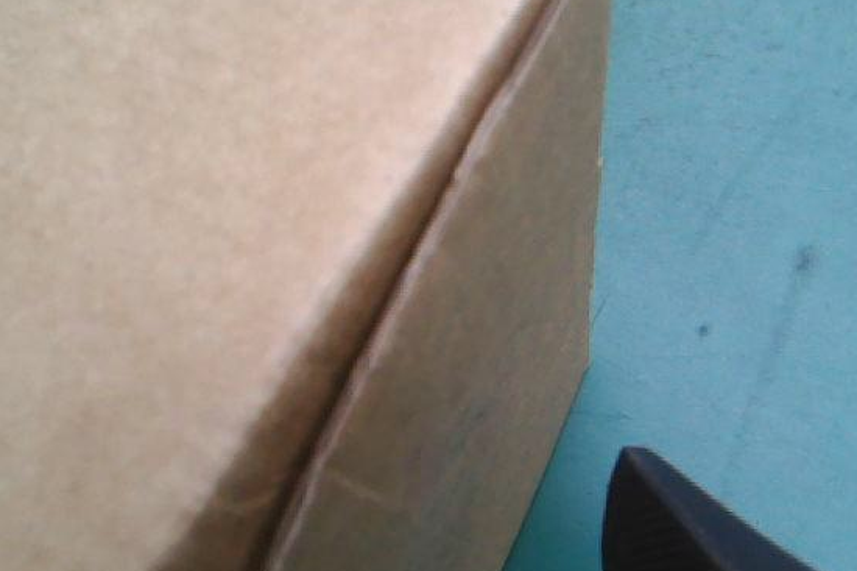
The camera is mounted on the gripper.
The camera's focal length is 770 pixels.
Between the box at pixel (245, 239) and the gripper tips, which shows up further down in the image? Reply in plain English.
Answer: The gripper tips are further down in the image.
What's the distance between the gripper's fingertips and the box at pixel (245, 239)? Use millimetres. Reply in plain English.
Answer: 67mm from the fingertips.
